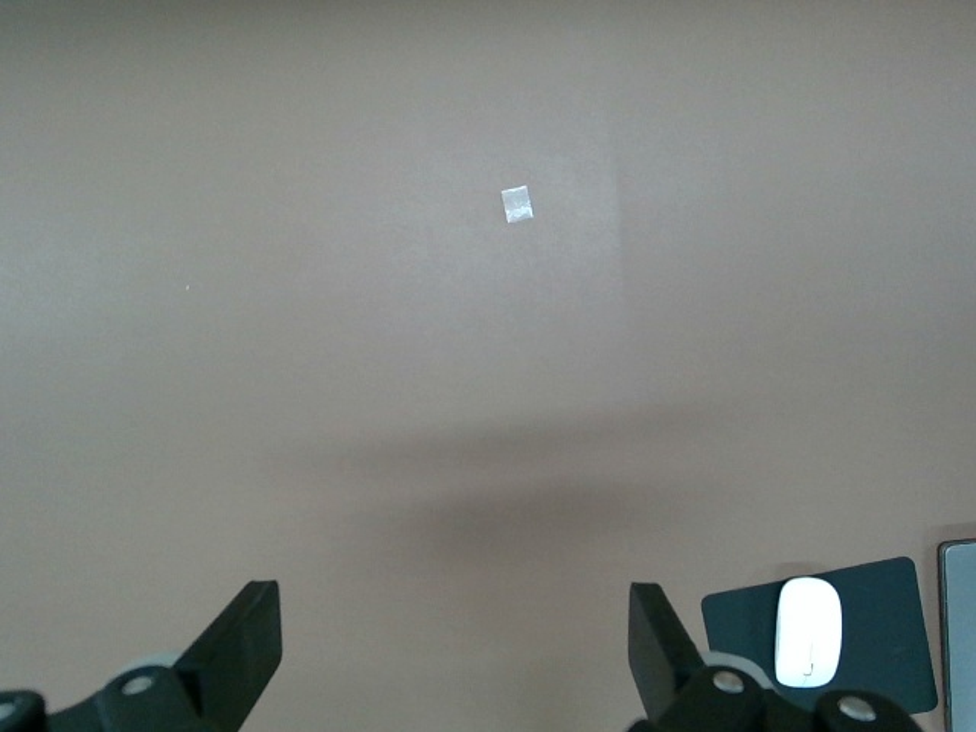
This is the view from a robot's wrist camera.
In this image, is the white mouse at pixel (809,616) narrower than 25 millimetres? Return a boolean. False
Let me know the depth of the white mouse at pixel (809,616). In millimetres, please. Roughly 553 millimetres.
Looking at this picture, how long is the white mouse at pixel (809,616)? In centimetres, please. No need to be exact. Roughly 11 centimetres.
